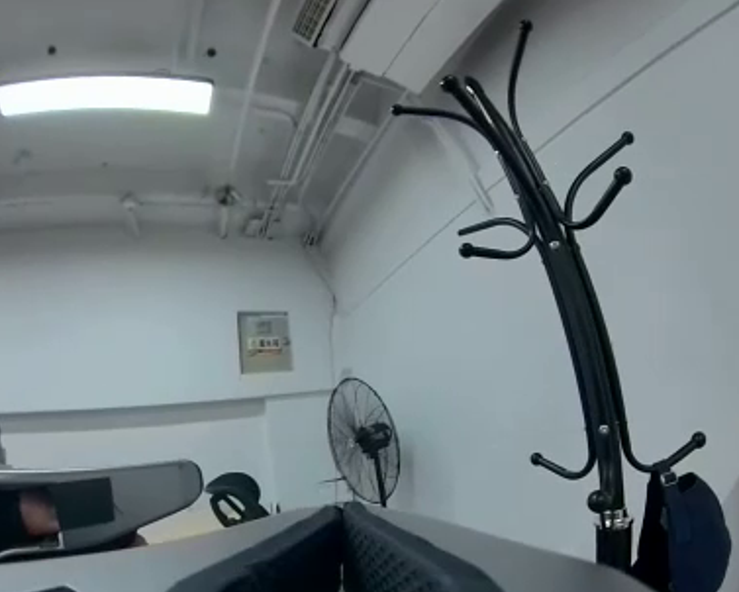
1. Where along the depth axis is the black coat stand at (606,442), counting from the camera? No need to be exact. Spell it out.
one foot
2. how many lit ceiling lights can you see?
one
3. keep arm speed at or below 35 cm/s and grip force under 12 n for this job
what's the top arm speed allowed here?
35 cm/s
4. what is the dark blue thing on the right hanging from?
a low hook on the black coat stand
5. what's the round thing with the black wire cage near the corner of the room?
a standing fan
